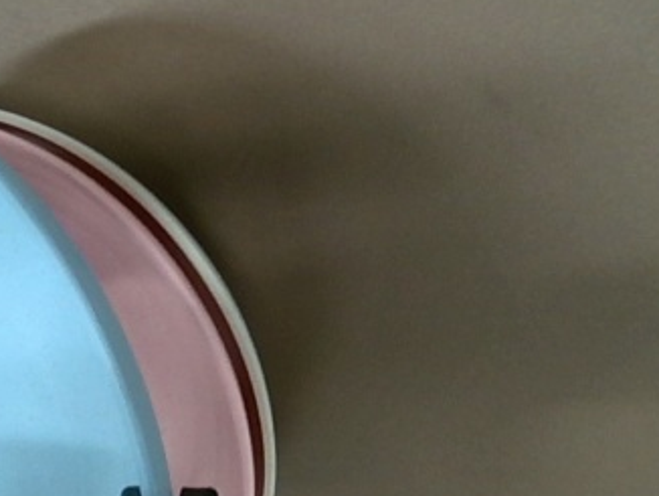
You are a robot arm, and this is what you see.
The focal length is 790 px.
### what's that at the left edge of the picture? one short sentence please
it looks like a light blue plate or disc sitting on a pink plate.

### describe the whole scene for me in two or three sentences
a light blue round item, maybe a plate, rests on a pink plate with a dark red band and a pale rim, both cut off by the left side of the frame. the rest is a plain brownish surface with soft shadows across it. two small dark tips, probably the gripper's, peek in at the bottom edge.

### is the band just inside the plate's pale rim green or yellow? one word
red

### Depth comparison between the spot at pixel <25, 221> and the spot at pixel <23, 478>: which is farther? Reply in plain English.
The spot at pixel <23, 478> is the farther one.

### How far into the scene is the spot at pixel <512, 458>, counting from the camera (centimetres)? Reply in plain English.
I'd say 22.8 centimetres.

